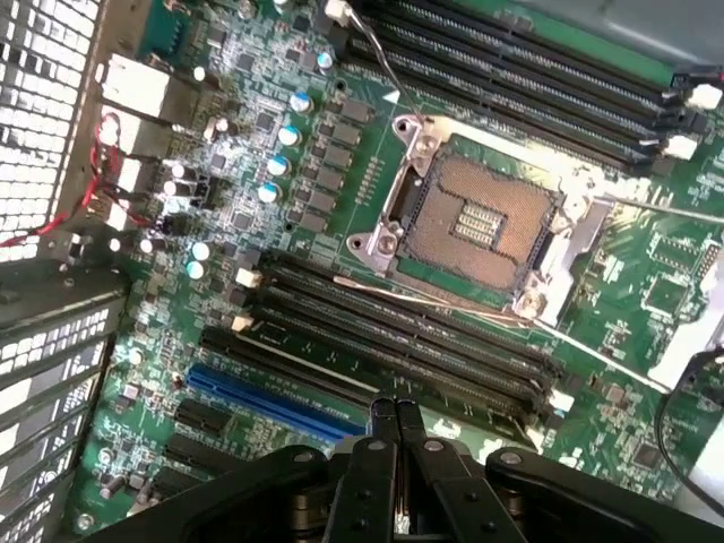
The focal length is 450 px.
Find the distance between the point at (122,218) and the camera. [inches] 7.7 inches
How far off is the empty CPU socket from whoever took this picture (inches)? 7.9 inches
